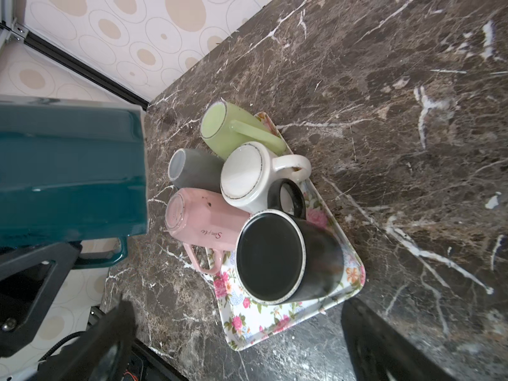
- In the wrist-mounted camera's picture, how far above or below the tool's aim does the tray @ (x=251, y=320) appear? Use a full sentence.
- In the wrist view, the vertical jog that puts the tool tip in line with the tray @ (x=251, y=320) is 20.0 centimetres down.
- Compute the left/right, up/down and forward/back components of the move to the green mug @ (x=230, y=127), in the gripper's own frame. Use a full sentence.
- The fingertips will meet the green mug @ (x=230, y=127) after a gripper-frame move of 0.9 centimetres left, 2.7 centimetres up and 22.9 centimetres forward.
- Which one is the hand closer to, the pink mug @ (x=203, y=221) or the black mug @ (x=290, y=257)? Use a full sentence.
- Of the pink mug @ (x=203, y=221) and the black mug @ (x=290, y=257), the manipulator's fingertips sit nearer to the black mug.
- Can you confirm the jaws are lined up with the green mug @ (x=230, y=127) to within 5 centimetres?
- Yep.
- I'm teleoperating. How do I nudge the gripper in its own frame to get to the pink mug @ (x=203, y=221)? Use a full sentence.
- The TCP reaches the pink mug @ (x=203, y=221) after a tool-frame translation of 4.6 centimetres left, 7.6 centimetres down and 17.4 centimetres forward.
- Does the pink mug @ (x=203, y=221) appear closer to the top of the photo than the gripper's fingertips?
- Yep.
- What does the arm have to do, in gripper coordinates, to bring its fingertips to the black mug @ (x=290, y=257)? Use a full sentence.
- The TCP reaches the black mug @ (x=290, y=257) after a tool-frame translation of 4.4 centimetres right, 4.2 centimetres down and 7.5 centimetres forward.
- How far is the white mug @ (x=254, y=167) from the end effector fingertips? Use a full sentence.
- Measured at the fingertips, my distance to the white mug @ (x=254, y=167) is 17.8 centimetres.
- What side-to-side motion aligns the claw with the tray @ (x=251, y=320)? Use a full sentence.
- The horizontal offset in the image from the tool tip to the tray @ (x=251, y=320) is 1.8 centimetres right.
